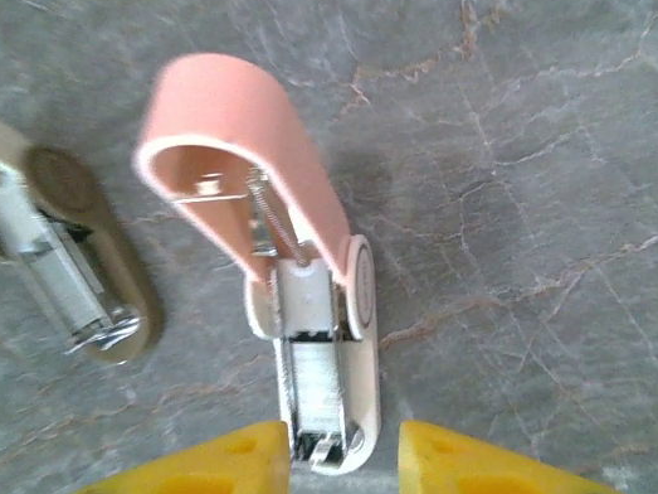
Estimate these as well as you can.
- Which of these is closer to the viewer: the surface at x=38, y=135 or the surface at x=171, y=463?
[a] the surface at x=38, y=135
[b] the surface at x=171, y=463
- [b]
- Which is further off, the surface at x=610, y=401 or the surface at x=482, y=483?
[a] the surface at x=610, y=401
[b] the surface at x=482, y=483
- [a]
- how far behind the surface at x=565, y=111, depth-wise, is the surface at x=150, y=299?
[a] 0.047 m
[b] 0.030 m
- [b]
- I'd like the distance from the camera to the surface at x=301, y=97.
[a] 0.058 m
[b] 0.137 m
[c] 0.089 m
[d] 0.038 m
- [b]
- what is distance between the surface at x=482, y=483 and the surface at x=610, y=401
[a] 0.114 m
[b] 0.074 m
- [b]
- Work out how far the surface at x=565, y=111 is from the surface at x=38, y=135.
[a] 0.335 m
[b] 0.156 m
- [b]
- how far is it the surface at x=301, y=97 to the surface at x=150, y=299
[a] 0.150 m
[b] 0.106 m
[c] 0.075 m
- [c]
